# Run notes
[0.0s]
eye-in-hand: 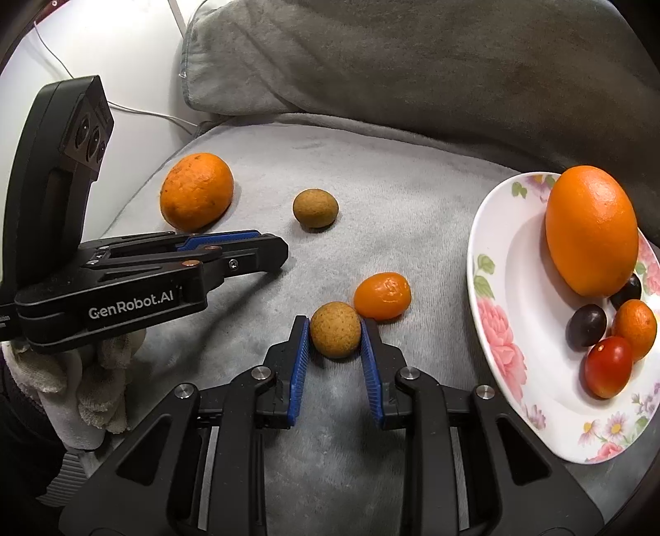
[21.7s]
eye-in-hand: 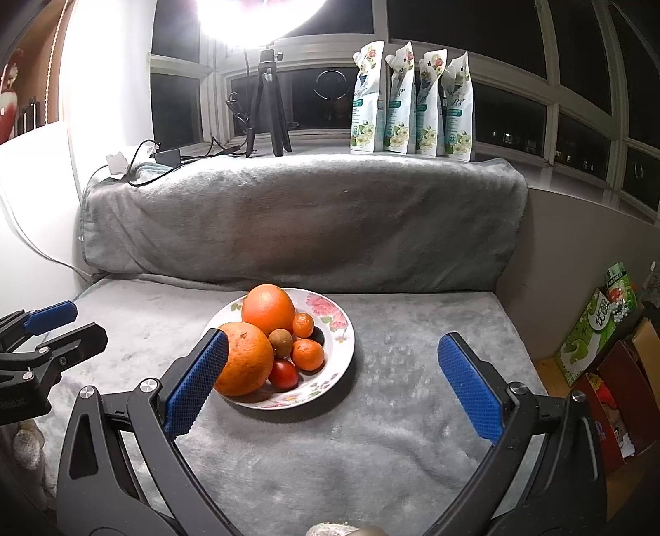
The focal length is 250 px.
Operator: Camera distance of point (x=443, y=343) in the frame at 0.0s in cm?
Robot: 11.3
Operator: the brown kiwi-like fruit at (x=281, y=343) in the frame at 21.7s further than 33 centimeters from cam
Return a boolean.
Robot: false
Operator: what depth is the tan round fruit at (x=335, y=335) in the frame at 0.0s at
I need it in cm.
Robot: 11.1
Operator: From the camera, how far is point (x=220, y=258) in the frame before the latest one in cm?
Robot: 11.1
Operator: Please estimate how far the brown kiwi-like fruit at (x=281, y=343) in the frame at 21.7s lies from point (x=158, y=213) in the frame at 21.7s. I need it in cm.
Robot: 28.8
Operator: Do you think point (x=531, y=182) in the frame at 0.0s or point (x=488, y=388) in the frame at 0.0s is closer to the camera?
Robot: point (x=488, y=388) in the frame at 0.0s
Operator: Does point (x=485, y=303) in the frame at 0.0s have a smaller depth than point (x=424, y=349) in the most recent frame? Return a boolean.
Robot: true
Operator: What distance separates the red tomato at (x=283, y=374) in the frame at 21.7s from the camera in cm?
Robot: 23.1
